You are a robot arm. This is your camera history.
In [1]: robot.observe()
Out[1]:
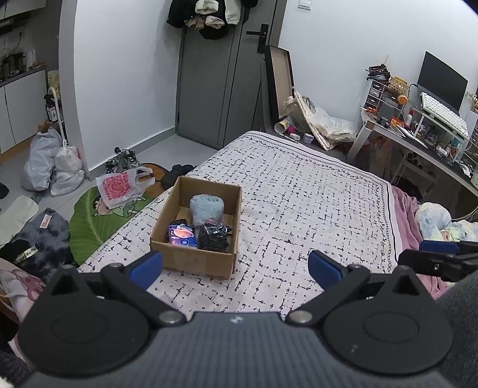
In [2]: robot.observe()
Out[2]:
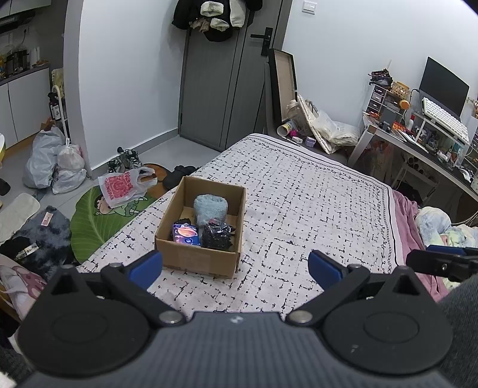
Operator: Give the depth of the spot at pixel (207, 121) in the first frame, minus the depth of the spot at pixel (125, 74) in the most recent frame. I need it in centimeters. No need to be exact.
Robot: 59
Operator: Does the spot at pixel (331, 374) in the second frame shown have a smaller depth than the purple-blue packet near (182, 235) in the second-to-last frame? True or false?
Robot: true
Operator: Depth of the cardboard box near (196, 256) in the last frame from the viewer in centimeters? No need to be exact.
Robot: 39
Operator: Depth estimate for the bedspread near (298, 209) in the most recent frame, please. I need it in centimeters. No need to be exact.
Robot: 64
